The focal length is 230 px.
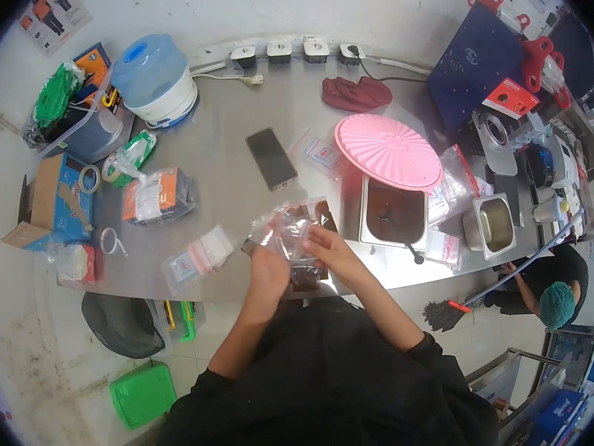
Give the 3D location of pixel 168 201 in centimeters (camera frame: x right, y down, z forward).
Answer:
(-30.4, -5.4, 47.9)

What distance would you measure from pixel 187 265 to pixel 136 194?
0.229 m

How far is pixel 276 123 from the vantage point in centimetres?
89.6

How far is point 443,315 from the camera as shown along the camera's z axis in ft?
3.983

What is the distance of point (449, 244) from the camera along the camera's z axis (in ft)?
1.683

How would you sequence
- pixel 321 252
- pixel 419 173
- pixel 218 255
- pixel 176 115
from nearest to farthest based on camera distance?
pixel 321 252 < pixel 419 173 < pixel 218 255 < pixel 176 115

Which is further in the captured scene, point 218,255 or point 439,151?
point 439,151

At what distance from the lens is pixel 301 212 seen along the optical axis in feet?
1.715

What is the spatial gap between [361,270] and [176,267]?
17.58 inches

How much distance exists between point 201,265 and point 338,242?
336 mm

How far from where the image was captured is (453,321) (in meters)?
1.212

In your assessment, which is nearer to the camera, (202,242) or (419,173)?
(419,173)

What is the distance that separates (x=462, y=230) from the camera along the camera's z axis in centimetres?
55.4

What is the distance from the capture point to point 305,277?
50.5cm

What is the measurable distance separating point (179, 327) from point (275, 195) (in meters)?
0.828

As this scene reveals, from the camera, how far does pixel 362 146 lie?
0.482 m

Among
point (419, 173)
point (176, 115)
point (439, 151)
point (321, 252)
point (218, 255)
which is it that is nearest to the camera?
point (321, 252)

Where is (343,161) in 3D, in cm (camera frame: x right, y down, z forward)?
(11.9, -15.7, 56.0)

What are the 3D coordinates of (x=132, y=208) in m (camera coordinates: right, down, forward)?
(-0.420, -0.040, 0.471)

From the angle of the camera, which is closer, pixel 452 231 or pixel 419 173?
pixel 419 173

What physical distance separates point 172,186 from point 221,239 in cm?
17.8

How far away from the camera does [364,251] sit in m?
0.678

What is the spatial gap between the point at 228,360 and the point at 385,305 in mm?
268
